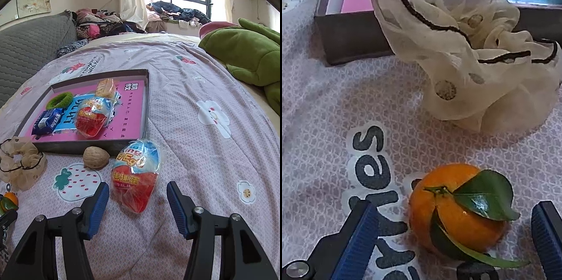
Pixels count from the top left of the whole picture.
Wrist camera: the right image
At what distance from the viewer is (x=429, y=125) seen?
0.516 ft

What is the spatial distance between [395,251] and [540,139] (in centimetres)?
8.6

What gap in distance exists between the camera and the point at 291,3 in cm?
22.5

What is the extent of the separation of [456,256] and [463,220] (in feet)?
0.044

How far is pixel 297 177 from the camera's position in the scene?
0.142m

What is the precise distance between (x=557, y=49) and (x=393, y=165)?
111 mm

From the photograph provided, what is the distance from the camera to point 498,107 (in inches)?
5.51

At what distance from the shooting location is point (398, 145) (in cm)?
15.3

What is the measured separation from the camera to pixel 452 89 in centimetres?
11.6

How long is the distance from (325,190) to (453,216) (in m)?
0.064

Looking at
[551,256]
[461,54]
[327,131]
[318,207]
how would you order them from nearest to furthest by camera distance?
[551,256] < [461,54] < [318,207] < [327,131]

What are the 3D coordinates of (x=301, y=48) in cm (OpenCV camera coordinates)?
(-8.0, -5.8, 19.1)

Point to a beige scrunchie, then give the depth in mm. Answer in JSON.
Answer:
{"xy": [468, 50], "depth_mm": 112}

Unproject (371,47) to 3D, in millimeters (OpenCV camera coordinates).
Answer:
(-32, -57, 190)

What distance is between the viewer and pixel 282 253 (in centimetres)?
11.9

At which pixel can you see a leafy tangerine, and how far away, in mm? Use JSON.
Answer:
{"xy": [458, 209], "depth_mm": 107}

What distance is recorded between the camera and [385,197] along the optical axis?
5.42 inches

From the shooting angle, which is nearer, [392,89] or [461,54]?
[461,54]

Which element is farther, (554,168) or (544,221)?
(554,168)
